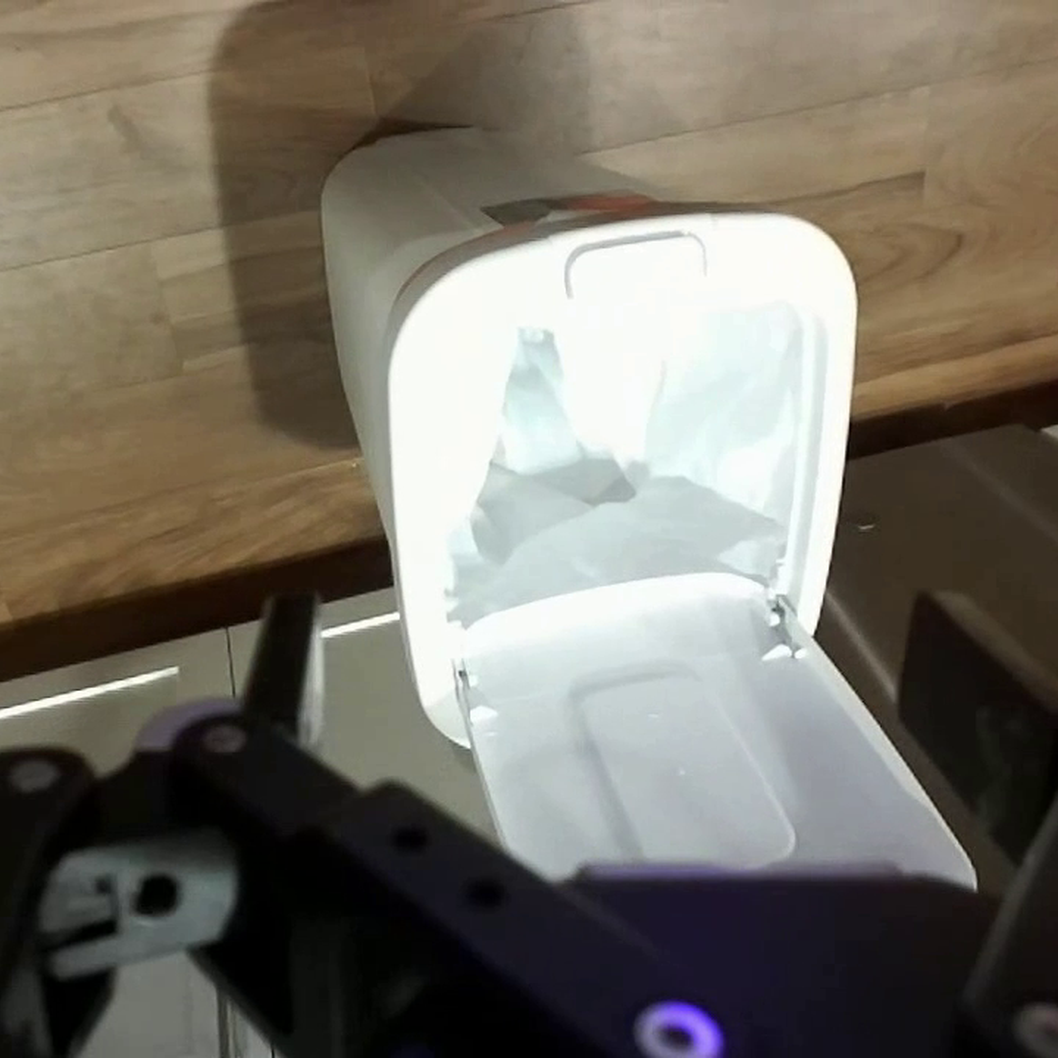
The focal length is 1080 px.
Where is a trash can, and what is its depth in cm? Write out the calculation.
Location: (623, 648)
Endpoints: (396, 568), (839, 478)
Size in pixels = sqrt((839 - 396)^2 + (568 - 478)^2) = 452 px
Real size: about 31.8 cm
Distance = focal length * real size / size in pixels = 1080 * 31.8 / 452 = 76.0 cm
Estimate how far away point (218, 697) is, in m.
1.141
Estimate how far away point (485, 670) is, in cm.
80.1
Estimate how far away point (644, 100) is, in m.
1.196
